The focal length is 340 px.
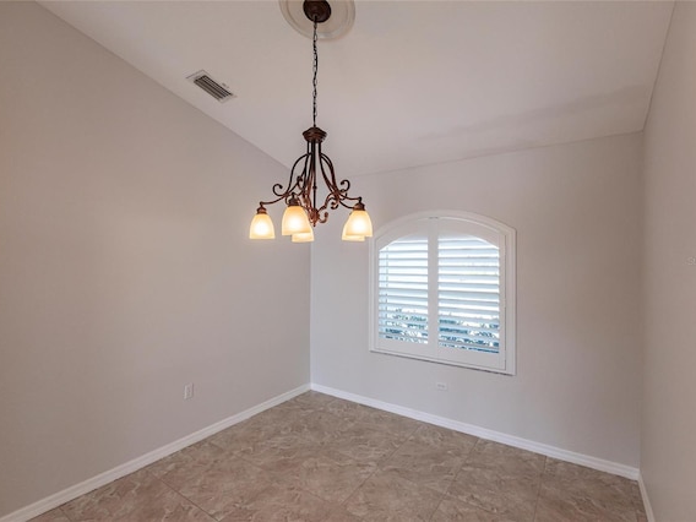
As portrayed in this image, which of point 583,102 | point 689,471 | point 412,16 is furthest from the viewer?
point 583,102

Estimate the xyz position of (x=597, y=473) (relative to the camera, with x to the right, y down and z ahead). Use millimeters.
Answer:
(1913, 1634, 2663)

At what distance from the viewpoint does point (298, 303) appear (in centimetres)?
419

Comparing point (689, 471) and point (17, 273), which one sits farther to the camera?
point (17, 273)

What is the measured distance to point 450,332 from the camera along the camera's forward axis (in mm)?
3346

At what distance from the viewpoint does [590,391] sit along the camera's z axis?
2.74 m

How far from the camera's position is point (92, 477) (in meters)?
2.41

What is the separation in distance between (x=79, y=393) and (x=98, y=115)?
203 centimetres

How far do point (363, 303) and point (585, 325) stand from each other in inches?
81.3

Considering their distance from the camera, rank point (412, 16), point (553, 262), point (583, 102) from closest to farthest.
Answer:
point (412, 16) → point (583, 102) → point (553, 262)

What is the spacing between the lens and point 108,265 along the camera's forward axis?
2523 millimetres

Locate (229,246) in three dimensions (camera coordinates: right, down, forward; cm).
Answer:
(-121, -14, 342)

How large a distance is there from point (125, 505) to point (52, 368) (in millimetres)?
1053

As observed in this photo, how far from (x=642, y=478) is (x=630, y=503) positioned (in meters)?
0.22

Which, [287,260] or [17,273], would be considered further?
[287,260]

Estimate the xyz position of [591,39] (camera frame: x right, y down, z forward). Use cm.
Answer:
(132, -120, 188)

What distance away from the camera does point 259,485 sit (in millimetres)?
2485

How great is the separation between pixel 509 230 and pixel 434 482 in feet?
7.00

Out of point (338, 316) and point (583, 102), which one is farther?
point (338, 316)

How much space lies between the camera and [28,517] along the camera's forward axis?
2.11 metres

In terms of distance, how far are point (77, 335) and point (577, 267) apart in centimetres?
382

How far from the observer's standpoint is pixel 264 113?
302 cm

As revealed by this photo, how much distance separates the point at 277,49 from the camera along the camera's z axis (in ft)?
7.47
